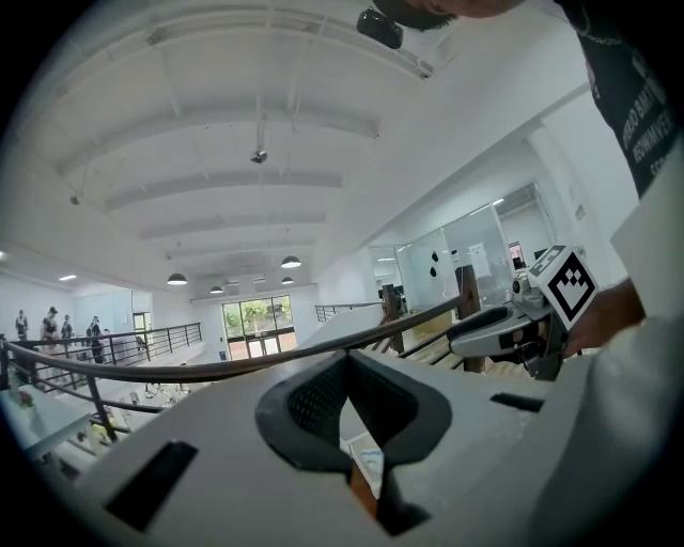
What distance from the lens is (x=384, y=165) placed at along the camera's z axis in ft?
7.530

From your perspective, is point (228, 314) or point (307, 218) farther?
point (228, 314)

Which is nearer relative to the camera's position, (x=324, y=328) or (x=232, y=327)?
(x=324, y=328)

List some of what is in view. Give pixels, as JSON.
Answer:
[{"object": "box", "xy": [366, 466]}]

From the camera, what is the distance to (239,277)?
6154mm

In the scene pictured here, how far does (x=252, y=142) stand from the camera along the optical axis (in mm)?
2071

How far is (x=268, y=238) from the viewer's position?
5295 millimetres

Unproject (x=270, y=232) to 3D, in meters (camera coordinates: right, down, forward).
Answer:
(-2.422, -1.314, 5.029)

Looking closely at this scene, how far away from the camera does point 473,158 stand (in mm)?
1114

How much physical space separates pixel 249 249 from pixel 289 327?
3785mm

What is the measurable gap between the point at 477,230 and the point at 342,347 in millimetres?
3739

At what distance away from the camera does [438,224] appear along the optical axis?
3620 mm

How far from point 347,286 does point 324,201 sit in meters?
2.541

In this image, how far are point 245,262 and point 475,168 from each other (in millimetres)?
7512

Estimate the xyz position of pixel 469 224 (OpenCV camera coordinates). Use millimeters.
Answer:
(2774, -1035, 2958)

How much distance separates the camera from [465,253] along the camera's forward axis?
316.6 cm

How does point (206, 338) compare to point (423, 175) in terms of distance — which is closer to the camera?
point (423, 175)

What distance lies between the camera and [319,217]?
4929 millimetres
